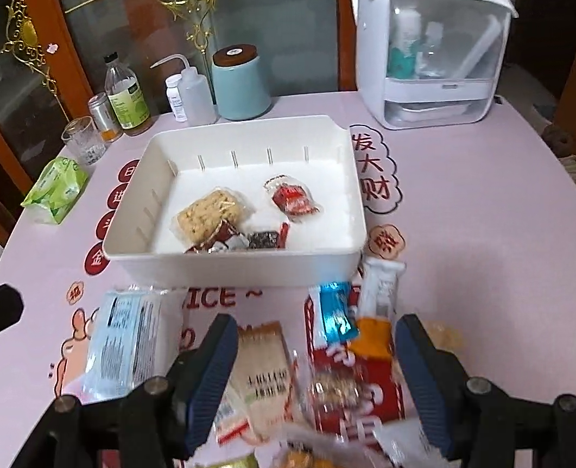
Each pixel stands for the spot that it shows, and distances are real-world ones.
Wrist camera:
The spot at x=43, y=148 is how far from the spot at x=440, y=289? A rough figure will do. 137 cm
For this image, determine the depth of the spot at x=440, y=289. A rough figure will do. 38 cm
Which one is deeper in the image, the spot at x=293, y=406 or the spot at x=43, y=148? the spot at x=43, y=148
Let me know the depth of the spot at x=432, y=19. A rough figure will do. 42 cm
How far is the spot at x=163, y=70 from where the picture was taken? A rough figure will do. 67 cm
Estimate depth: the spot at x=379, y=233. A rough figure will do. 44 cm
distance camera the spot at x=392, y=138
A rough figure will do. 57 cm
